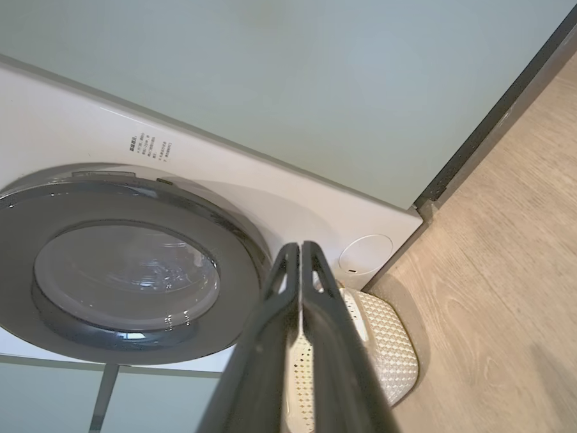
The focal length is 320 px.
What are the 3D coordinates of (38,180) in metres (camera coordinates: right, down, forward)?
(-0.314, -0.045, 0.394)

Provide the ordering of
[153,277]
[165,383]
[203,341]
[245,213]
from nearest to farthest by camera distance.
[245,213] < [153,277] < [203,341] < [165,383]

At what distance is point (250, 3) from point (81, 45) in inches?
6.88

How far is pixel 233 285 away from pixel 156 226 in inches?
6.81

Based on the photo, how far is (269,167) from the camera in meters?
0.437

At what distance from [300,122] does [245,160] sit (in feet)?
0.298

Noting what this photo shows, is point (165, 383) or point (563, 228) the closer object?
point (563, 228)

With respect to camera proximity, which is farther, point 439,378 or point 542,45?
point 439,378

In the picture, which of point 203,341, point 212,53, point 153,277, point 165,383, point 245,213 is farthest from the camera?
point 165,383

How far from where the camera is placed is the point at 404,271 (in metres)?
0.614

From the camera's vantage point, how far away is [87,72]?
12.82 inches

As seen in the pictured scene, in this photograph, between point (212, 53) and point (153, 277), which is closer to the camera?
point (212, 53)

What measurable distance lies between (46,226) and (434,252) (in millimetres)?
612

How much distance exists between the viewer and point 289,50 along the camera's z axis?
1.141 ft

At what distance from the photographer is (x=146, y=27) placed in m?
0.310

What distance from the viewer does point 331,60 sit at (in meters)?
0.361

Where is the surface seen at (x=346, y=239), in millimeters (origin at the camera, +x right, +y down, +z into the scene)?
(105, 42, 558)

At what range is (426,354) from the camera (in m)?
0.520

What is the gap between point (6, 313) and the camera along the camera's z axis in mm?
507

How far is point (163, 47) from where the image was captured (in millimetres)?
325

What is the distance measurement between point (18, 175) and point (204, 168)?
225mm

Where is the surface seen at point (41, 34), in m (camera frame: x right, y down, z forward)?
(-0.239, -0.177, 0.296)

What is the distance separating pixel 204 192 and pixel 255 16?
23.1 centimetres
